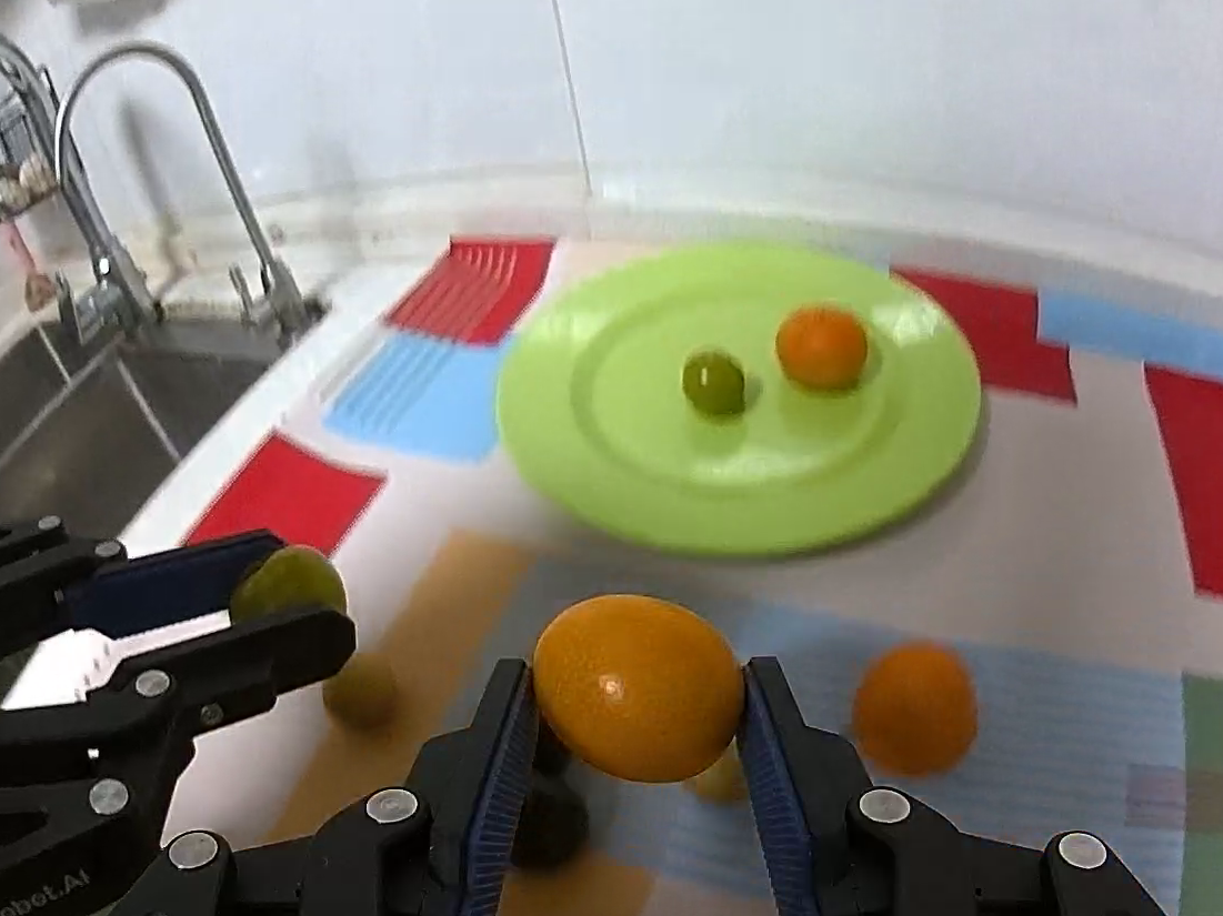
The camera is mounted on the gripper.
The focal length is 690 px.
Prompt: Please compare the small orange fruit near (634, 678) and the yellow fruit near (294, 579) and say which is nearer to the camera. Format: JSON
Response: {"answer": "small orange fruit"}

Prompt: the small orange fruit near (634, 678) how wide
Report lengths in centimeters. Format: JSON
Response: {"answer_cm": 3.5}

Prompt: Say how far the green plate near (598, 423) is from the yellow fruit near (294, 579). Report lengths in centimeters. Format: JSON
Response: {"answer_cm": 18.5}

